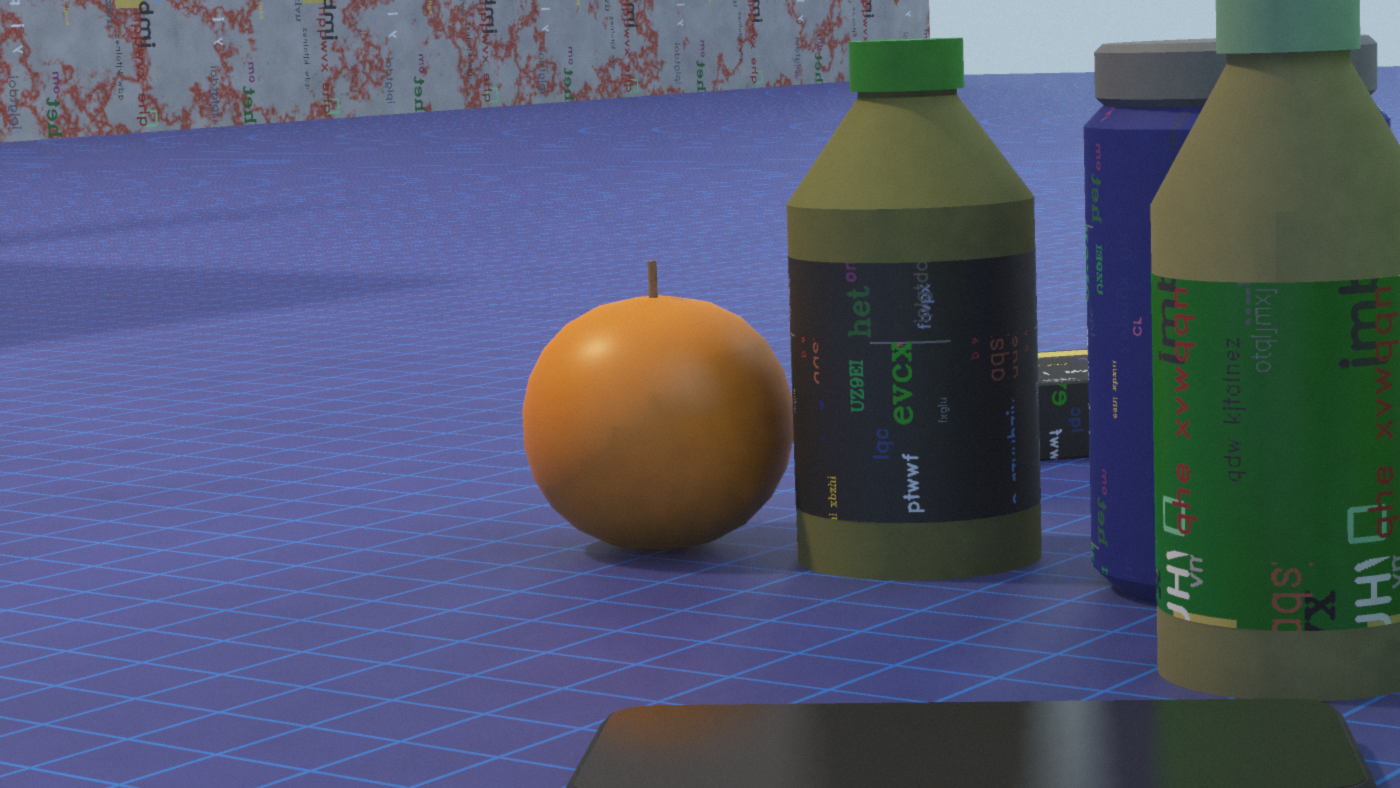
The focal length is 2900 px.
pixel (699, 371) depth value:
0.770 meters.
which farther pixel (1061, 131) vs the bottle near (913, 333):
Pixel (1061, 131).
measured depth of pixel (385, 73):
4.778 meters.
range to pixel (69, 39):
4.234 meters.
